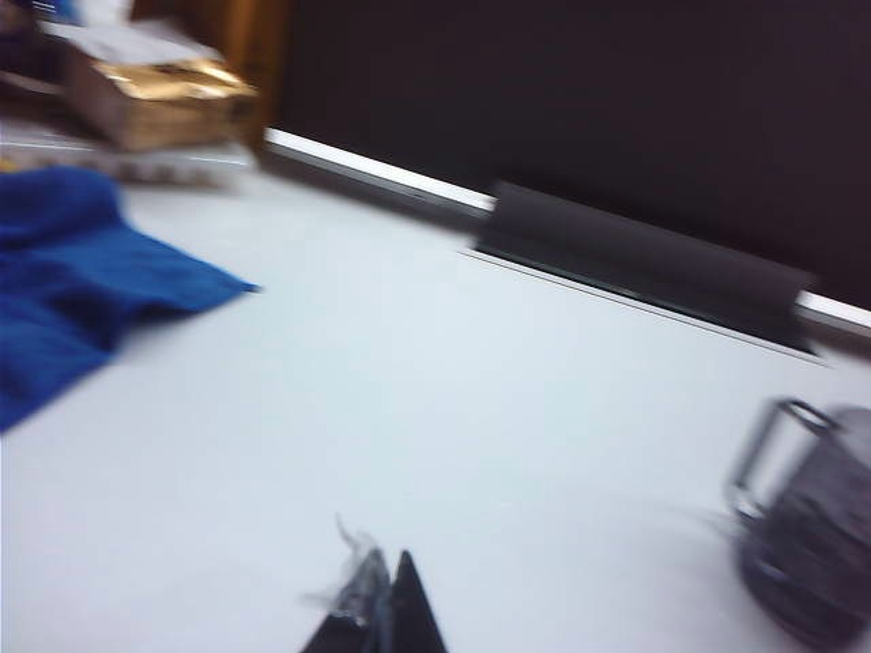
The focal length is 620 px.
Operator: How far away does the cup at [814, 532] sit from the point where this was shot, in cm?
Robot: 29.3 cm
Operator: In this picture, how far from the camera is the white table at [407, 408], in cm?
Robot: 39.0 cm
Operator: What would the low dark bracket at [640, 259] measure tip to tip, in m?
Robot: 0.359 m
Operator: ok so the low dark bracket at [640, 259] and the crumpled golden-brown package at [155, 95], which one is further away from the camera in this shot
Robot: the low dark bracket
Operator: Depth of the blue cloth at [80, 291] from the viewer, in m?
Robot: 0.368 m
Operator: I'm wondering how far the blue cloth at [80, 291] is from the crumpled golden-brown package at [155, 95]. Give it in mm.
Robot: 257 mm
